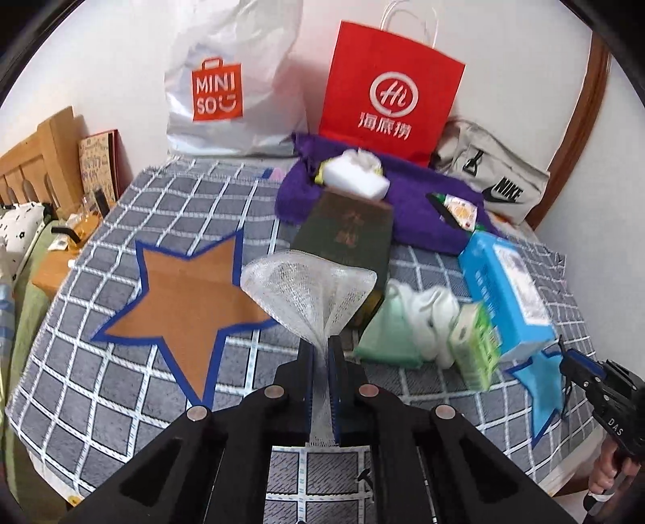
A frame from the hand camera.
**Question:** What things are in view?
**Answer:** Shopping bags, star shapes, a purple cloth, a dark box, a blue pack, a checked blanket and grippers.

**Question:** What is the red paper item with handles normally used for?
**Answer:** It is normally used for carrying shopping or other belongings.

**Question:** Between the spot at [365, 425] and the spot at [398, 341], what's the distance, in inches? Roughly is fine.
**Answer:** 5

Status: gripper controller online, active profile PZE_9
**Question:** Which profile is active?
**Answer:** PZE_9

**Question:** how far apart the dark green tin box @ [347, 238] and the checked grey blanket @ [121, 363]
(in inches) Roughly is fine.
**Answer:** 9

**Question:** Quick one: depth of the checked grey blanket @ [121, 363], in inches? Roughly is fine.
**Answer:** 6

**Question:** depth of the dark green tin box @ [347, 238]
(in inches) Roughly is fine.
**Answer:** 8

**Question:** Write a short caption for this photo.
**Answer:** A gripper holds a piece of white mesh above a bed scattered with bags and other items.

